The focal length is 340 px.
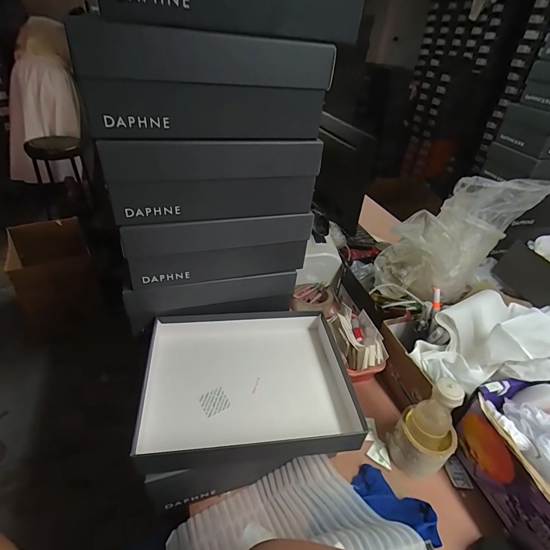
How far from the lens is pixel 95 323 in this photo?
4.695 ft

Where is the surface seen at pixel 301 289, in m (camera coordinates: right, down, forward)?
(0.070, 0.039, 0.888)

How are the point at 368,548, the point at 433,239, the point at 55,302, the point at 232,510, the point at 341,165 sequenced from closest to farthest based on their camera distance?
1. the point at 368,548
2. the point at 232,510
3. the point at 433,239
4. the point at 341,165
5. the point at 55,302

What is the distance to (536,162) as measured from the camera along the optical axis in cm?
82.7

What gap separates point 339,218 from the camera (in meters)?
1.069

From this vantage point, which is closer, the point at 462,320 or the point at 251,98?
the point at 251,98

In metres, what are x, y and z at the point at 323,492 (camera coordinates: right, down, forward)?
(0.071, 0.319, 0.499)

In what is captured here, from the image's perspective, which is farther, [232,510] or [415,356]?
[415,356]

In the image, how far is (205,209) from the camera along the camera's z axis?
1.642 ft

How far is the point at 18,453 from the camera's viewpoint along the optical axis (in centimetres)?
115.7

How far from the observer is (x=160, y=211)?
18.69 inches

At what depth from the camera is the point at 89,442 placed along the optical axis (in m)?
1.230

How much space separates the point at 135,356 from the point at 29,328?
1.511 ft

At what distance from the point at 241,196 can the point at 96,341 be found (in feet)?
4.013

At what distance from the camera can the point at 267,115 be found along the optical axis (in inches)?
18.92

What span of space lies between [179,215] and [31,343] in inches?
52.09

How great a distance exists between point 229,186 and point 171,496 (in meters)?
0.445

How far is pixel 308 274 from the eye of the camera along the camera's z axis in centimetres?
89.9

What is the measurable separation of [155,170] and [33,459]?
123.6cm

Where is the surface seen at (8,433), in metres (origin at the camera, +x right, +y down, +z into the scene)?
(-0.936, 0.556, 1.193)

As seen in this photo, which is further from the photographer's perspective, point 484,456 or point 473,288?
point 473,288

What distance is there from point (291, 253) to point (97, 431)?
1139 millimetres

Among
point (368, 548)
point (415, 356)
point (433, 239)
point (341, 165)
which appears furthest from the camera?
point (341, 165)
